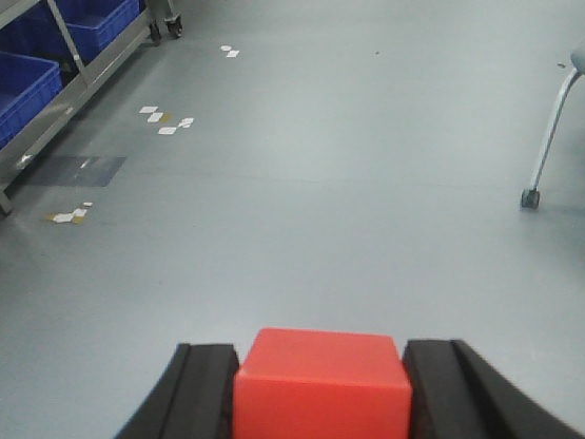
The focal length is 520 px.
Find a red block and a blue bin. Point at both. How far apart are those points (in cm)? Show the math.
Red block: at (323, 398), depth ≈ 9.8 cm
Blue bin: at (30, 83), depth ≈ 200.2 cm
Difference across the image ≈ 125.6 cm
Depth difference = 200.2 - 9.8 = 190.4 cm
Distance = √(difference across the image² + depth difference²) = √(125.6² + 190.4²) = 228.1 cm
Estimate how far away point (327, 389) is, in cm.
9.7
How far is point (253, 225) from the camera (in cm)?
154.9
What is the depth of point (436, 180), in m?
1.565
